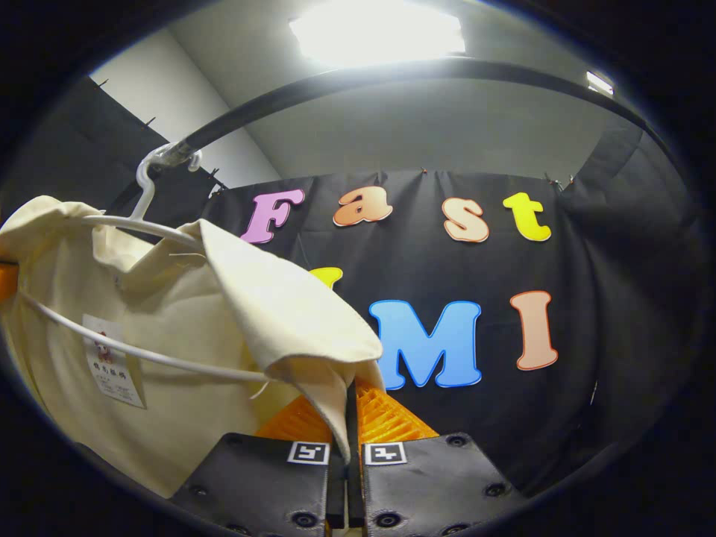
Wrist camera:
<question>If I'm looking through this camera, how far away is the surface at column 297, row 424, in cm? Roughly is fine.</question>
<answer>About 8 centimeters.</answer>
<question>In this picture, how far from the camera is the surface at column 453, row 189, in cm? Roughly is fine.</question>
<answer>About 95 centimeters.</answer>
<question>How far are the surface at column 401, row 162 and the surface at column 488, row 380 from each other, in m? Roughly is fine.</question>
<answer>About 2.33 meters.</answer>
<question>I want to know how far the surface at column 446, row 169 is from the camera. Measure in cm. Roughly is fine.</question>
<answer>About 105 centimeters.</answer>
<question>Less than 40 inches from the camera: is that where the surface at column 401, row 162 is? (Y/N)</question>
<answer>N.</answer>
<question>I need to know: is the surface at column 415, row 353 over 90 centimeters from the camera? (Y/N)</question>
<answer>N.</answer>
